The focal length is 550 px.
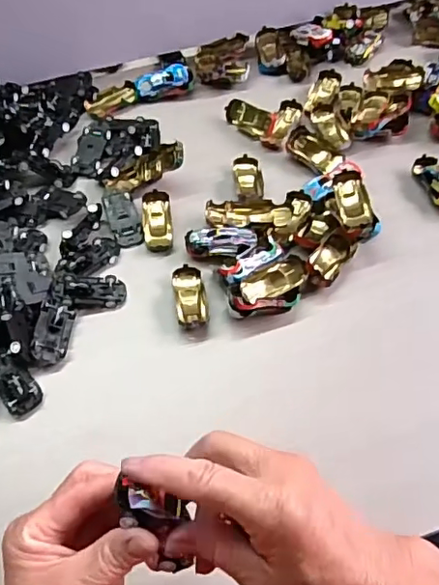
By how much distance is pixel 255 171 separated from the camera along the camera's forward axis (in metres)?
0.58

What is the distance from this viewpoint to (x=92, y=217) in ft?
1.73

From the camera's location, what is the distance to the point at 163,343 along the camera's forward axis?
48.2cm

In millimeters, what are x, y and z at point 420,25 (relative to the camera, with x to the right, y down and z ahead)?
(250, -335, 708)

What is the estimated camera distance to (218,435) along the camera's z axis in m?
0.29

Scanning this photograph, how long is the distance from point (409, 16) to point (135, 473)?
0.69m

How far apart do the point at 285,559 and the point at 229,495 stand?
37mm

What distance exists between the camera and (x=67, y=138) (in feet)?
1.98

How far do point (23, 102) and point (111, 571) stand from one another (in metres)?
0.52

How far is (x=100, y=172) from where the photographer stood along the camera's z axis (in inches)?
22.97

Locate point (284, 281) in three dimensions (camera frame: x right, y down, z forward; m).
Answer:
(0.058, -0.010, 0.497)

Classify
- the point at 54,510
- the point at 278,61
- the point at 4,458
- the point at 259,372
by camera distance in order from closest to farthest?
the point at 54,510 < the point at 4,458 < the point at 259,372 < the point at 278,61

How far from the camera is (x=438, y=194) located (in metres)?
0.56

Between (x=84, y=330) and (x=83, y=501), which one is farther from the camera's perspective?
(x=84, y=330)

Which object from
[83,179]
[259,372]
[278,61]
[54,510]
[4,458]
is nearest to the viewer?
[54,510]

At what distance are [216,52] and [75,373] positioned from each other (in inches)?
17.58

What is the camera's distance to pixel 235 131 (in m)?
0.62

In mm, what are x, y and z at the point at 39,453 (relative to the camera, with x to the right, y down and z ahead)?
(-143, 128, 431)

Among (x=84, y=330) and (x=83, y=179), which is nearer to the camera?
(x=84, y=330)

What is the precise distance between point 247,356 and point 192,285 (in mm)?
83

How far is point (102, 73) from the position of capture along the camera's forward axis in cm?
67.4

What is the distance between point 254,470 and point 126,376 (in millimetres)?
217

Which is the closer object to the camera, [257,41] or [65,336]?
[65,336]
